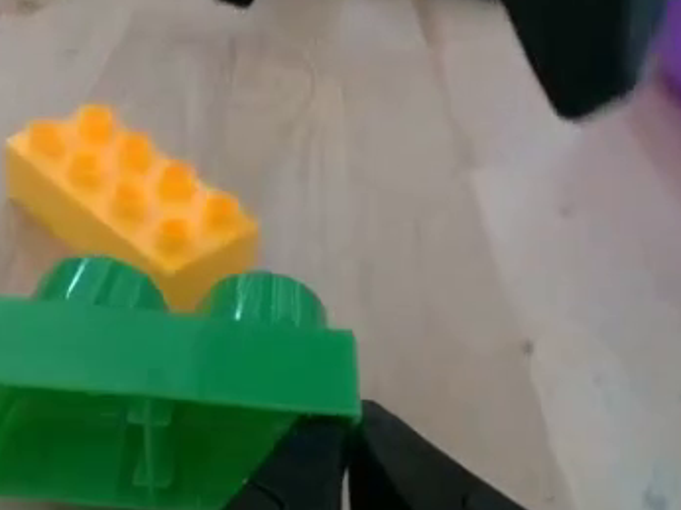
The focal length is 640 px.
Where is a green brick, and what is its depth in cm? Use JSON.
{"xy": [123, 402], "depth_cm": 10.4}
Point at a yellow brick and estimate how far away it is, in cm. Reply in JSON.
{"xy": [123, 201], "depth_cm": 15.2}
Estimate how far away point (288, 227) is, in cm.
19.6
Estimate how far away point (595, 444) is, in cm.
16.0
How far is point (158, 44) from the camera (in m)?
0.261
